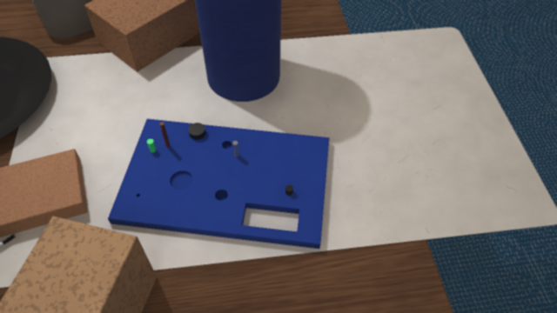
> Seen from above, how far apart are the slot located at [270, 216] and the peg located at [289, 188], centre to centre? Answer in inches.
1.4
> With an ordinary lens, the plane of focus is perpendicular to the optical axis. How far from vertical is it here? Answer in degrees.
53
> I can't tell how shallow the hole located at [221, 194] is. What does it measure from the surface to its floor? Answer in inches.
0.4
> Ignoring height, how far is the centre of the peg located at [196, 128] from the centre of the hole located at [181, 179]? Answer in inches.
2.6
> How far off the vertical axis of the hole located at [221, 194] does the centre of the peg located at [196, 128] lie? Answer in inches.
3.6
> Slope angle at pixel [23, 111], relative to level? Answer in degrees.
16
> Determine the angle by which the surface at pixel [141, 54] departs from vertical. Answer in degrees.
0
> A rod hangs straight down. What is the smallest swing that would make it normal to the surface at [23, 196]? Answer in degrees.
0
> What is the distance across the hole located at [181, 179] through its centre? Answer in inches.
1.0
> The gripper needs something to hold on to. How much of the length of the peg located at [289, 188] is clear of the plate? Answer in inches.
0.3
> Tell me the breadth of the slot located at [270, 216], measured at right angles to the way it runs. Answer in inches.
1.1
